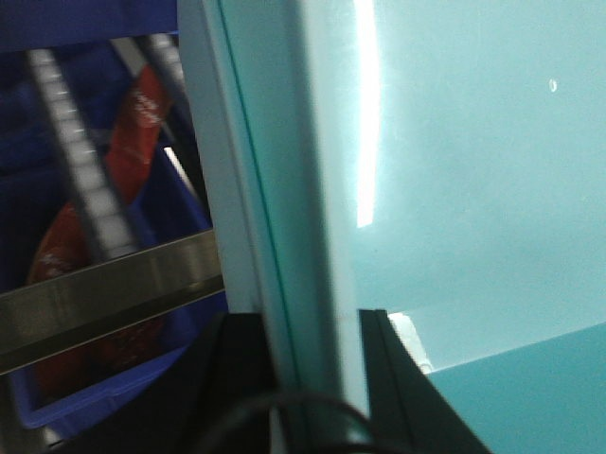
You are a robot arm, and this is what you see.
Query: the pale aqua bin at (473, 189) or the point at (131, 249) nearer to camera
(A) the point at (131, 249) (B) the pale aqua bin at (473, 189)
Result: B
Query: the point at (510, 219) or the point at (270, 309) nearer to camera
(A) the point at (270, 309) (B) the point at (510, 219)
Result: A
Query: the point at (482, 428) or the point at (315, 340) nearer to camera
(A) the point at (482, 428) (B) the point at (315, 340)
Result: B
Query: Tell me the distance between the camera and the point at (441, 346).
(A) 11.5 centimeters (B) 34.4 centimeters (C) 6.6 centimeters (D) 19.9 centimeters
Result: D
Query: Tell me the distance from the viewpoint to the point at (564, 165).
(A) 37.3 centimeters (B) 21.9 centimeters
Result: B
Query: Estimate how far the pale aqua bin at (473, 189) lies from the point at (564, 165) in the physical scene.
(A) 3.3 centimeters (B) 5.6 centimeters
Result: B
